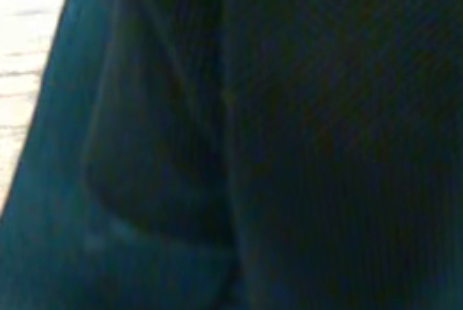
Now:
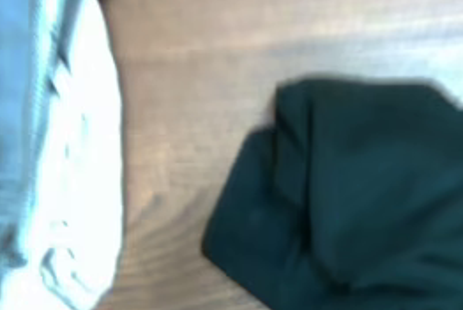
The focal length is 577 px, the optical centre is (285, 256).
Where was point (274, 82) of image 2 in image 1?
out of view
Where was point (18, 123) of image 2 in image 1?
out of view
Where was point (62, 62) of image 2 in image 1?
out of view
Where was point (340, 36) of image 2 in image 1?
out of view
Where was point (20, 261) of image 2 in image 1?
out of view
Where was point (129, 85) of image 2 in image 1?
out of view
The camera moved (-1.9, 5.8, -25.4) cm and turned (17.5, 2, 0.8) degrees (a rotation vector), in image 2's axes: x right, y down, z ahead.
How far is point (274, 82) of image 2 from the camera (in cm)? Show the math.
In image 1: out of view, so can't triangulate
Depth ≈ 38.0 cm
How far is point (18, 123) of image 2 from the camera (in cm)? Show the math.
In image 1: out of view, so can't triangulate
Depth ≈ 30.3 cm
